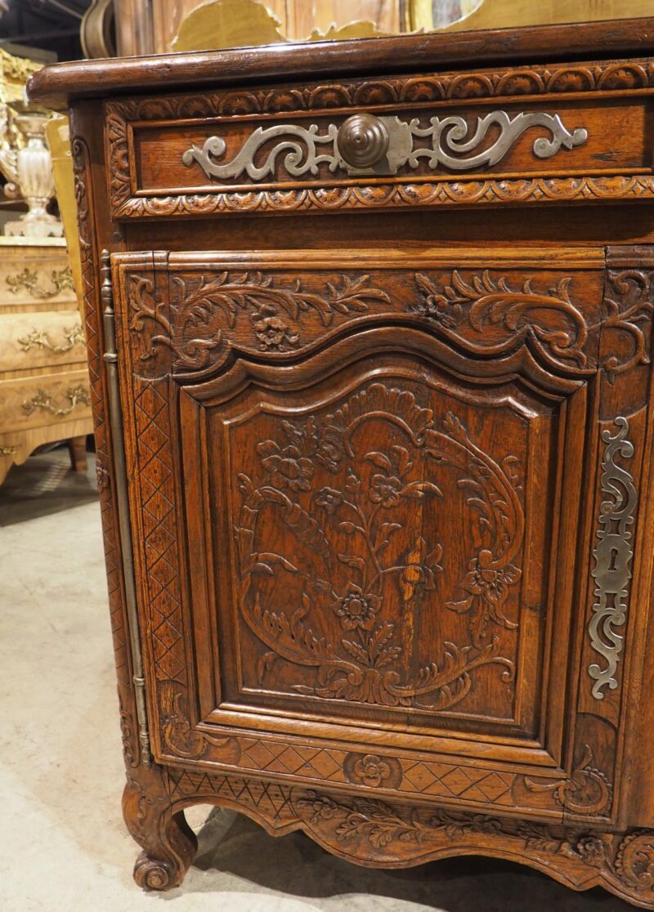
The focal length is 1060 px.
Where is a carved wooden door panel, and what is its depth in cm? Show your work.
Position in the image: (372, 518)
Endpoints: (290, 253), (463, 801)
Size in pixels = sqrt((463 - 290)^2 + (801 - 253)^2) = 575 px
Real size ≈ 64.3 cm
Distance from the camera = focal length * real size / size in pixels = 1060 * 64.3 / 575 = 118.5 cm
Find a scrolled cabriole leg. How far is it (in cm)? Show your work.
Position in the image: (157, 830)
Endpoints: (141, 766), (171, 888)
Size in pixels = sqrt((171 - 141)^2 + (888 - 766)^2) = 126 px
Real size ≈ 16.0 cm
Distance from the camera = focal length * real size / size in pixels = 1060 * 16.0 / 126 = 134.6 cm
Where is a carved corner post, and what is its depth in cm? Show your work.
Position in the image: (120, 583)
Endpoints: (77, 112), (159, 883)
Size in pixels = sqrt((159 - 77)^2 + (883 - 112)^2) = 775 px
Real size ≈ 95.0 cm
Distance from the camera = focal length * real size / size in pixels = 1060 * 95.0 / 775 = 129.9 cm
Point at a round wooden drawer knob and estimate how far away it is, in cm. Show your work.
Position in the image: (362, 140)
Endpoints: (361, 167), (364, 114)
Size in pixels = sqrt((364 - 361)^2 + (167 - 114)^2) = 53 px
Real size ≈ 5.4 cm
Distance from the camera = focal length * real size / size in pixels = 1060 * 5.4 / 53 = 108.0 cm
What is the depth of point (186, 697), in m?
1.280
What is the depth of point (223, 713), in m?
1.276
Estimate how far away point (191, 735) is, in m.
1.286
